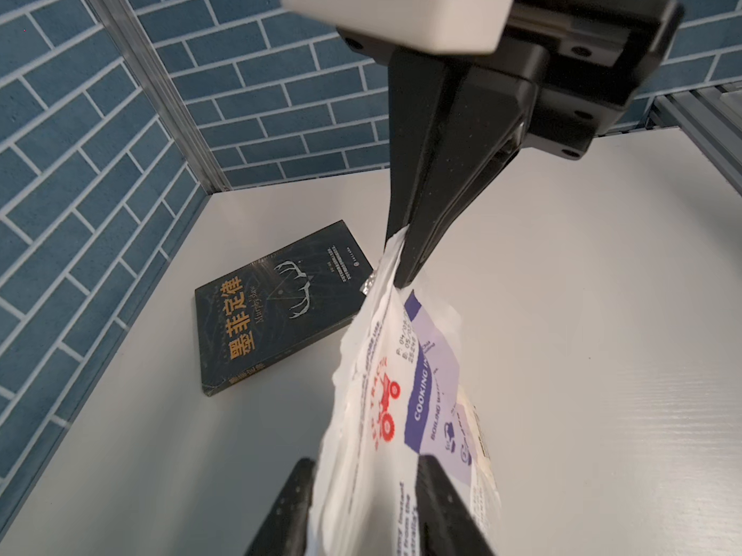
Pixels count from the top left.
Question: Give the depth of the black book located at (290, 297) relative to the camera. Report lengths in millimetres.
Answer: 407

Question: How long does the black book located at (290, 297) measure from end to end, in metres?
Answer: 0.208

